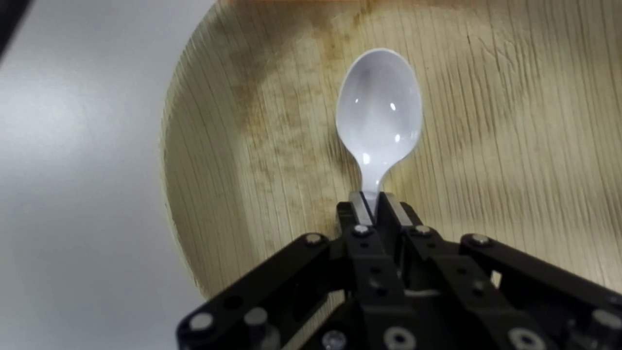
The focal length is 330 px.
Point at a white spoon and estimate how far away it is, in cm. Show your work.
Position in the image: (379, 106)
Endpoints: (379, 48), (379, 192)
Apparent span = 192 - 48 = 144 px
True span ≈ 6.9 cm
Distance = focal length · true span / apparent span = 330 · 6.9 / 144 = 15.8 cm
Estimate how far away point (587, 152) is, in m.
0.153
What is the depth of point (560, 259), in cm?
16.9
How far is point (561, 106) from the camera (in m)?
0.151
